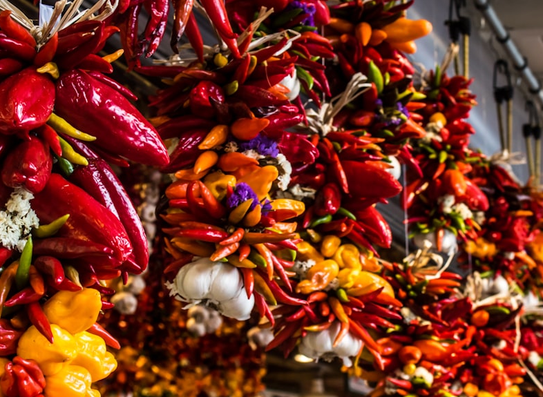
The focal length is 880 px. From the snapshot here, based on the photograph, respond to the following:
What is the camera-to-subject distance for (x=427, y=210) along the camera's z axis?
244 cm

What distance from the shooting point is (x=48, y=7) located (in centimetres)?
112

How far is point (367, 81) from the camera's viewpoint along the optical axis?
6.10ft

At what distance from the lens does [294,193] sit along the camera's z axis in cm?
163

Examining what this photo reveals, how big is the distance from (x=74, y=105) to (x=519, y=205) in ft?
7.26

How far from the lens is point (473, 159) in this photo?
2.61m

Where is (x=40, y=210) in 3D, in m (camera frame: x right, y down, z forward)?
(-0.26, 0.01, 0.98)

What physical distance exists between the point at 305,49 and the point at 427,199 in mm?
928

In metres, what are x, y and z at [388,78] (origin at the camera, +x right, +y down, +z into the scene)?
(0.25, -0.26, 1.88)

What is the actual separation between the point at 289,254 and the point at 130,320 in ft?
6.58

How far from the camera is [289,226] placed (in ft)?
4.58

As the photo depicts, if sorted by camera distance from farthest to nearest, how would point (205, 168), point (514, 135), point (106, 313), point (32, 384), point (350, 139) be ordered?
1. point (514, 135)
2. point (350, 139)
3. point (205, 168)
4. point (106, 313)
5. point (32, 384)

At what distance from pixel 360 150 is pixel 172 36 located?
0.59m

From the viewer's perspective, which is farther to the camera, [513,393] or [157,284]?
[157,284]

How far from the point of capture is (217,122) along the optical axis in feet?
4.68

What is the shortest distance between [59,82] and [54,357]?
0.31 meters

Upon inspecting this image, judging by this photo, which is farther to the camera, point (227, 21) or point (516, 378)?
point (516, 378)

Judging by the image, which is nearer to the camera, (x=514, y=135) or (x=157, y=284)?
(x=157, y=284)

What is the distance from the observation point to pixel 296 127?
1730 mm

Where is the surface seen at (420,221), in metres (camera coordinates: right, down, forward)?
(0.41, 0.06, 2.44)

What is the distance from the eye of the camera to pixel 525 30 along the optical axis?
5519 millimetres

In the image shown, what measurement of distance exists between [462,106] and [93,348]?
1.69 metres

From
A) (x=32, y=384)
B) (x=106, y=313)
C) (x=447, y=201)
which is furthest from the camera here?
(x=447, y=201)
